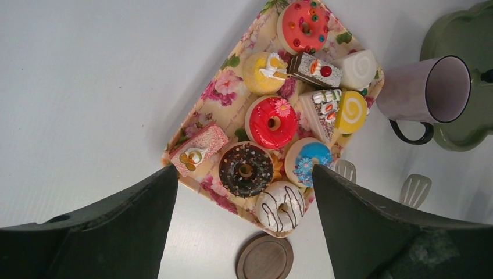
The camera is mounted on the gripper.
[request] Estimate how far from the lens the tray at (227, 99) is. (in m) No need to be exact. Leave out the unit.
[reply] 0.31
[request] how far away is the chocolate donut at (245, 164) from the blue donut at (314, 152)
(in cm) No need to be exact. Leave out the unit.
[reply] 9
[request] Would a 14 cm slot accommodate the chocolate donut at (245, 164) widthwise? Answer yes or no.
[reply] yes
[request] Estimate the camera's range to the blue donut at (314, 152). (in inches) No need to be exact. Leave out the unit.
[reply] 13
